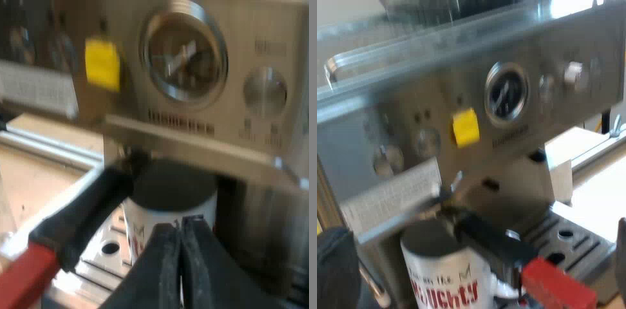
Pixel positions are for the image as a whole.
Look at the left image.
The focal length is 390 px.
**Could you figure out which of the spot at pixel column 296, row 223 and the counter at column 27, row 186 is farther away?**
When the spot at pixel column 296, row 223 and the counter at column 27, row 186 are compared by camera distance, the farther is the counter at column 27, row 186.

**What's nearer the camera in this picture, the spot at pixel column 229, row 149 or the spot at pixel column 39, row 212?**
In the comparison between the spot at pixel column 229, row 149 and the spot at pixel column 39, row 212, the closer to the camera is the spot at pixel column 229, row 149.

**camera to the spot at pixel column 69, row 168 longer than camera to the spot at pixel column 199, row 53? Reply YES or NO.**
YES.

**i need the depth for the spot at pixel column 38, row 256**
Looking through the camera, the spot at pixel column 38, row 256 is about 21.9 cm away.

**Depth of the spot at pixel column 91, row 170 from the viewer?**
The estimated depth of the spot at pixel column 91, row 170 from the camera is 57.6 cm.

**Any idea how far the spot at pixel column 91, row 170 is from the counter at column 27, row 186?**
Measured in 3D, the distance from the spot at pixel column 91, row 170 to the counter at column 27, row 186 is 9.8 cm.

**Tell me how far it is between the spot at pixel column 296, row 223 and the spot at pixel column 69, row 168.**
The direct distance between the spot at pixel column 296, row 223 and the spot at pixel column 69, row 168 works out to 36.6 cm.

**Say how far the spot at pixel column 229, row 149 is from the spot at pixel column 39, row 212.**
Measured in 3D, the distance from the spot at pixel column 229, row 149 to the spot at pixel column 39, row 212 is 39.1 cm.

